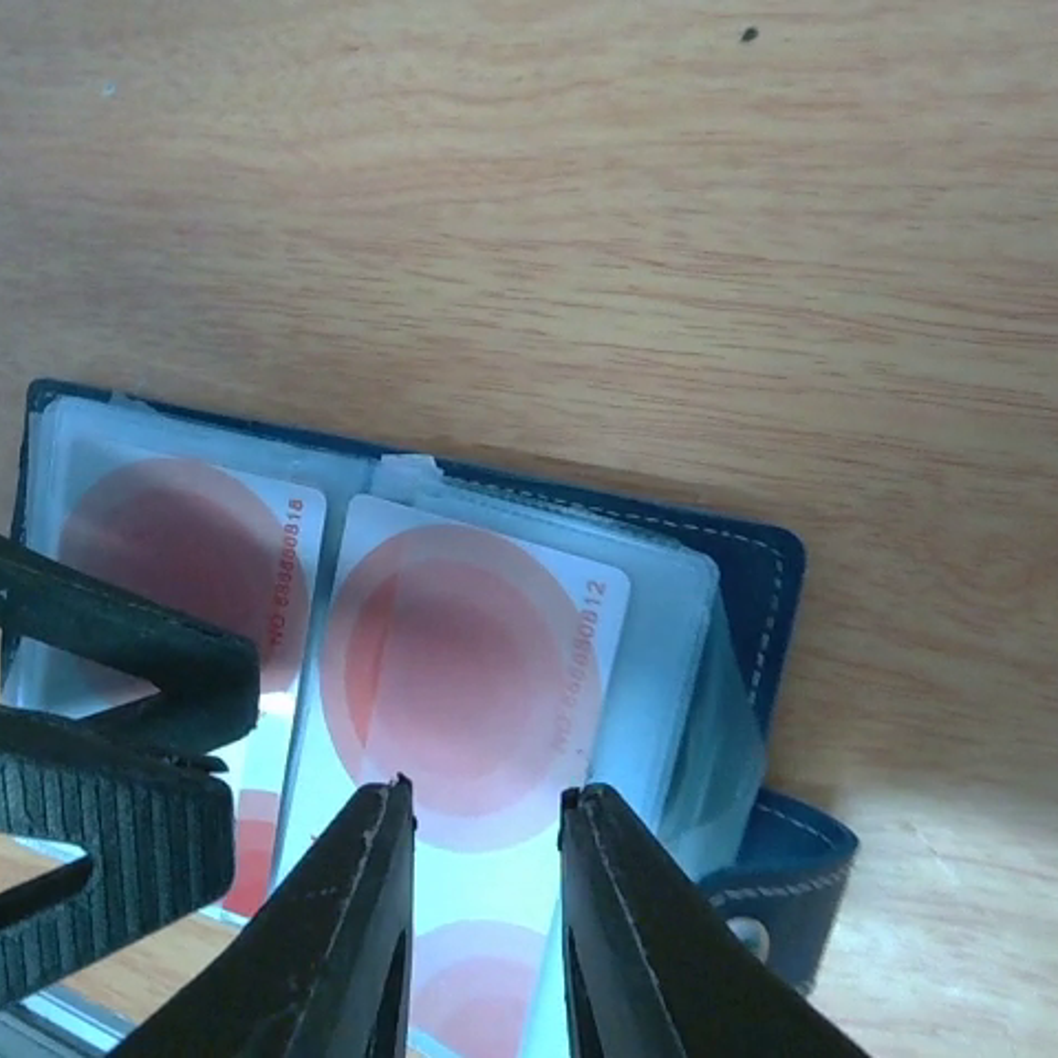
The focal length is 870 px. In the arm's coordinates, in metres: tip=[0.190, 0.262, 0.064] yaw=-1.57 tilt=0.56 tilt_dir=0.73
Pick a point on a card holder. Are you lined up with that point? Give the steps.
Card holder: at (783, 887)
Going straight down, the gripper lands at: (586, 735)
Gap right in the picture ≈ 0.029 m
Gap up in the picture ≈ -0.015 m
Picture right, in the arm's axes = (cos(yaw), sin(yaw)) = (cos(-1.57), sin(-1.57)) = (0.001, -1.000)
Picture up, in the arm's axes = (-sin(yaw), cos(yaw)) = (1.000, 0.001)
Move = gap right * picture right + gap up * picture up = 0.029 * (0.001, -1.000) + (-0.015) * (1.000, 0.001) = (-0.015, -0.029) m
New position = tip + move = (0.190, 0.262) + (-0.015, -0.029) = (0.175, 0.233) m
Distance to move = sqrt((-0.015)^2 + (-0.029)^2) = 0.033 m
Lined up (within 0.02 m)? 0.033 >= 0.02, so no
